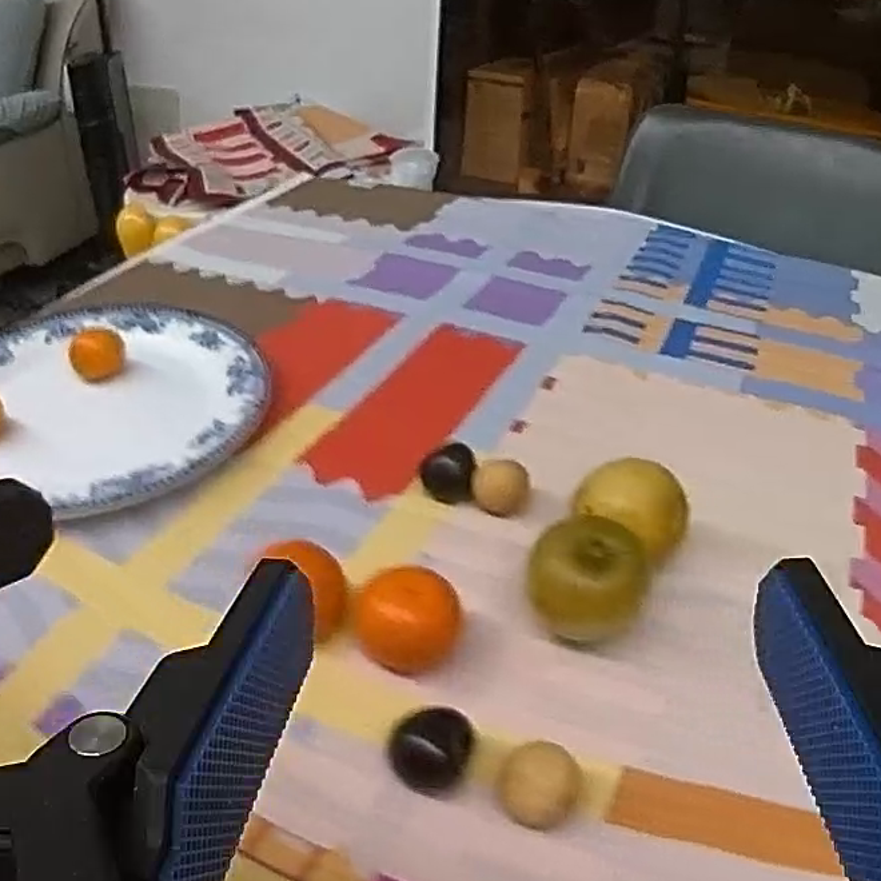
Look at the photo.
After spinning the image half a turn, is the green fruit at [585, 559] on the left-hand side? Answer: Yes.
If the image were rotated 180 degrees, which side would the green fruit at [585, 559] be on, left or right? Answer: Left.
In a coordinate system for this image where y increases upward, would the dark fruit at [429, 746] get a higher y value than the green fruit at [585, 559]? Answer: No.
